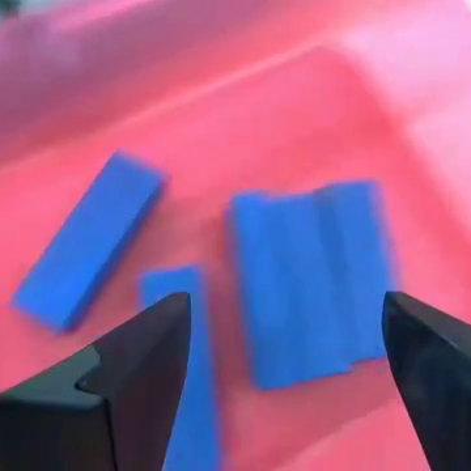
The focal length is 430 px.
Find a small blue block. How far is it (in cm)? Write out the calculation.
Location: (361, 261)
Edges: (344, 183), (382, 357)
Size in the image = sqrt((382 - 344)^2 + (357 - 183)^2) = 178 px
Real size ≈ 7.1 cm
Distance = focal length * real size / size in the image = 430 * 7.1 / 178 = 17.2 cm
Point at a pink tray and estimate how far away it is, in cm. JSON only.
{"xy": [283, 96], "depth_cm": 21.0}
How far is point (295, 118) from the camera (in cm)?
20.7
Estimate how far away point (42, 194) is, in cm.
19.0
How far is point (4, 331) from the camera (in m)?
0.173
